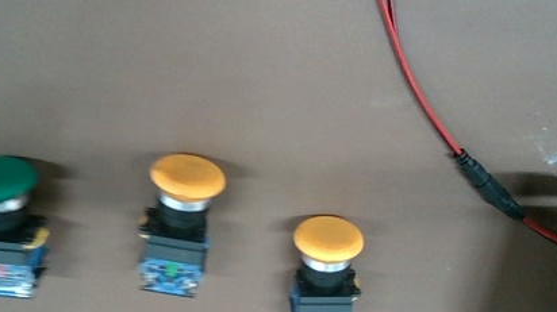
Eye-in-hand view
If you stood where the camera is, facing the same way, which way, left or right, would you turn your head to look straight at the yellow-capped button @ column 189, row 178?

left

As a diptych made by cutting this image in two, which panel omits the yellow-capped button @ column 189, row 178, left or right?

right

